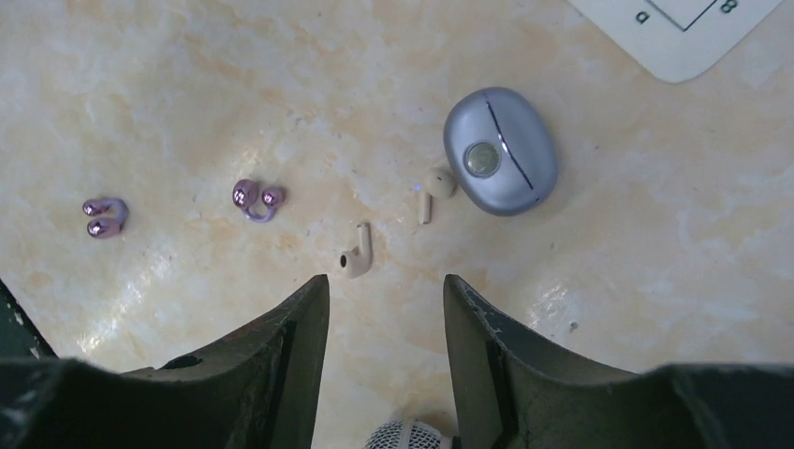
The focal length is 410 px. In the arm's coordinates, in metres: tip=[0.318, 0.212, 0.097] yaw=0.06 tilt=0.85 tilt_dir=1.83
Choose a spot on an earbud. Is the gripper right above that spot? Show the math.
Earbud: pixel (439, 182)
Spot straight below the gripper: (421, 257)
Gap right in the picture ≈ 0.010 m
Gap up in the picture ≈ 0.040 m
Picture right, in the arm's axes = (cos(yaw), sin(yaw)) = (cos(0.06), sin(0.06)) = (0.998, 0.060)
Picture up, in the arm's axes = (-sin(yaw), cos(yaw)) = (-0.060, 0.998)
Move = gap right × picture right + gap up × picture up = 0.010 × (0.998, 0.060) + 0.040 × (-0.060, 0.998) = (0.008, 0.041) m
Goal = tip + move = (0.318, 0.212) + (0.008, 0.041) = (0.326, 0.253) m
Length of the move = √(0.008² + 0.041²) = 0.042 m
Lined up (within 0.02 m)? 0.042 ≥ 0.02, so no
